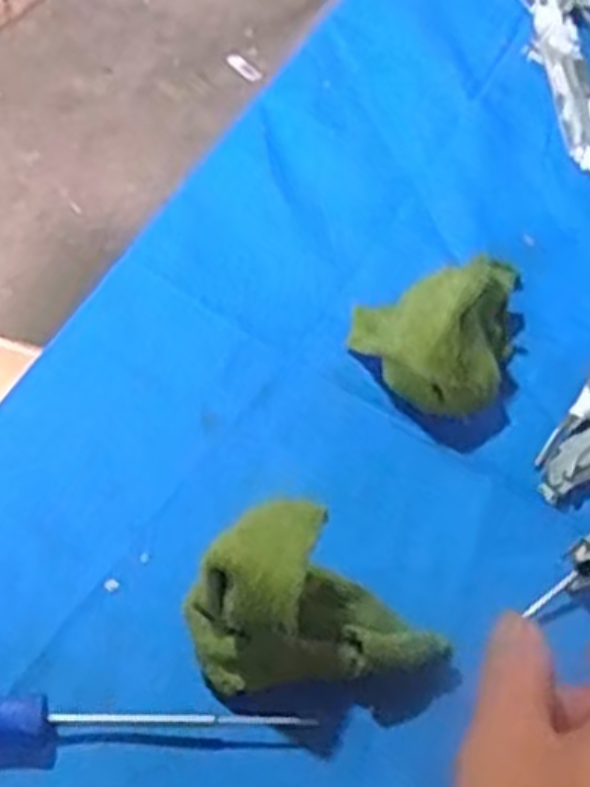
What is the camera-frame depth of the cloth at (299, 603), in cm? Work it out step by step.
Edges: (190, 640), (449, 642)
Real span parallel to the image plane ≈ 9.8 cm
Apparent span = √((449 - 190)² + (642 - 640)²) = 259 px
Focal length ≈ 1070 px
Distance = focal length × real span / apparent span = 1070 × 9.8 / 259 = 40.5 cm
